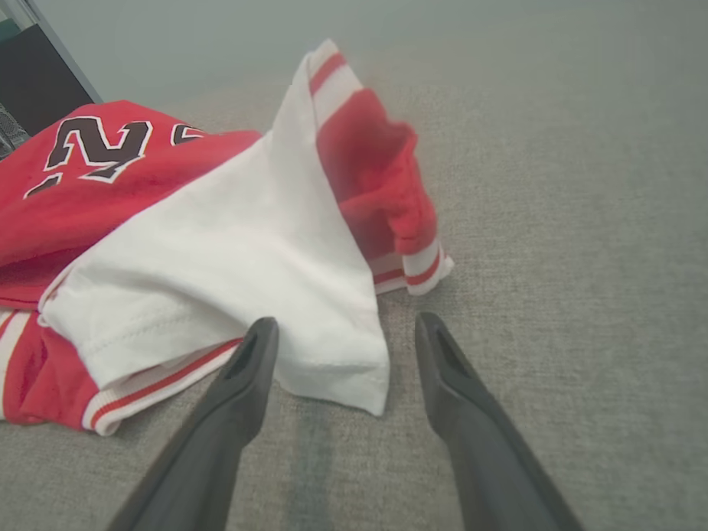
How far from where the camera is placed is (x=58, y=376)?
5.11 inches

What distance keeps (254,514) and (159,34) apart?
2.352ft

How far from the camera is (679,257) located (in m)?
0.115

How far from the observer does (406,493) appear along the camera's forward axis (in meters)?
0.095

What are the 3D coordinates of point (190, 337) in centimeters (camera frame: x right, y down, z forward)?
(-5.5, 2.5, 12.6)

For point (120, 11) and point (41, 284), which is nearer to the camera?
point (41, 284)

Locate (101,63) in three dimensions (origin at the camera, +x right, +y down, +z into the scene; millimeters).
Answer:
(-445, -356, 633)

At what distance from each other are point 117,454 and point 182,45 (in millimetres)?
666

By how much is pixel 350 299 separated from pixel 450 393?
0.041m

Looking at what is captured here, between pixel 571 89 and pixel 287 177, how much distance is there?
15.6cm

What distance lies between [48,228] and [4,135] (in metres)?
1.143

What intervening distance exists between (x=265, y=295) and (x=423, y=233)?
0.168 feet

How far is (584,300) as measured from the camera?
11.4cm

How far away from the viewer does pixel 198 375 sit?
128 millimetres

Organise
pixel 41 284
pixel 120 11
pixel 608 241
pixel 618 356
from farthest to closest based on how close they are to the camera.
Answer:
pixel 120 11
pixel 41 284
pixel 608 241
pixel 618 356

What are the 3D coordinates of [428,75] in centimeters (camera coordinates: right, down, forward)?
(4.7, -12.1, 23.9)

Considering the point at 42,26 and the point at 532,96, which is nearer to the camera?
the point at 532,96

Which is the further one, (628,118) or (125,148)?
(125,148)

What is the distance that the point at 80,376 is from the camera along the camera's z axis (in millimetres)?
128

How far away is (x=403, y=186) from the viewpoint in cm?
10.1

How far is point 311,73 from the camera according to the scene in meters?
0.096

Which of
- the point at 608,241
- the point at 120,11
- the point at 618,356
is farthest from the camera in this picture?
the point at 120,11

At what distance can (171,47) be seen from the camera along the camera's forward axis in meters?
0.600
